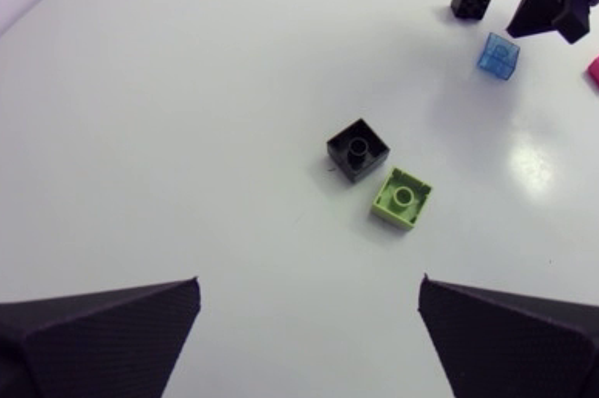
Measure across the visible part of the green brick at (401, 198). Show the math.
Physical size ≈ 3.2 cm
Endpoints: (382, 188), (421, 210)
Apparent size = √((421 - 382)² + (210 - 188)²) = 45 px
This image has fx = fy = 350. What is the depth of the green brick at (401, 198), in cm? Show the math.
Distance = focal length · physical size / apparent size = 350 · 3.2 / 45 = 24.9 cm
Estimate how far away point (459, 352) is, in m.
0.08
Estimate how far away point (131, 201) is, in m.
0.26
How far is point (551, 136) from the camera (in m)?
0.25
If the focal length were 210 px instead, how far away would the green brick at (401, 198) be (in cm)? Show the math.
Distance = focal length · physical size / apparent size = 210 · 3.2 / 45 = 14.9 cm
